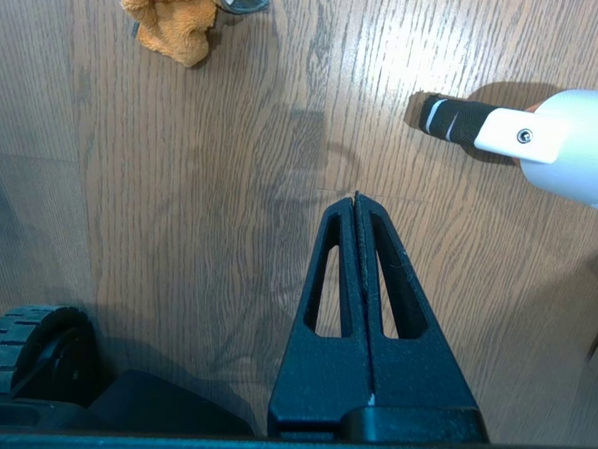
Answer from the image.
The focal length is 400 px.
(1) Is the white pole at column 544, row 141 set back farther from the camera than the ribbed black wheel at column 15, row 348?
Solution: no
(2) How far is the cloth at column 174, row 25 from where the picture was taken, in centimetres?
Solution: about 31.5 centimetres
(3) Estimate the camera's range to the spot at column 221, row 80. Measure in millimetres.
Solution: about 389 millimetres
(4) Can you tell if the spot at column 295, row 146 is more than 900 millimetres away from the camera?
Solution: no
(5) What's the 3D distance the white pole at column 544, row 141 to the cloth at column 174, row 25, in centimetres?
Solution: about 28.6 centimetres
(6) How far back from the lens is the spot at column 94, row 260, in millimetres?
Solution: about 475 millimetres
